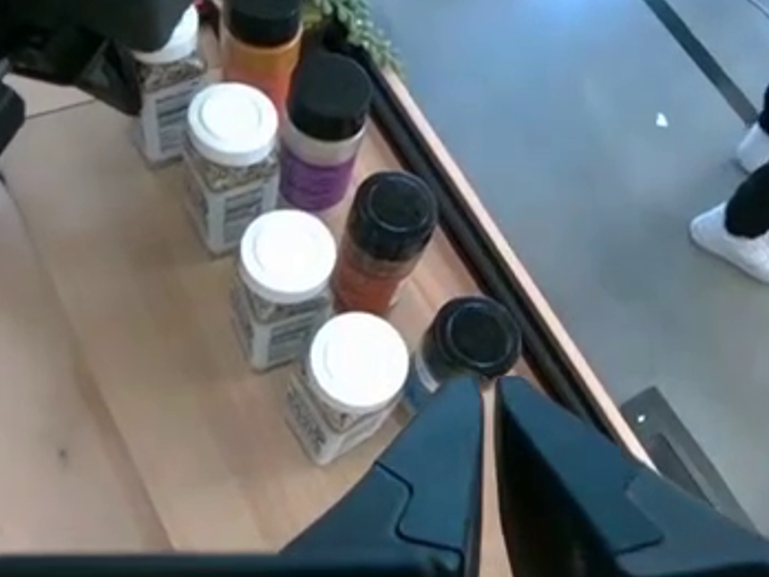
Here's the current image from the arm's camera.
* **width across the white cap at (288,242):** 4.3cm
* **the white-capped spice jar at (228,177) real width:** 4.7cm
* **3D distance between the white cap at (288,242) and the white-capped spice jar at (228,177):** 6.2cm
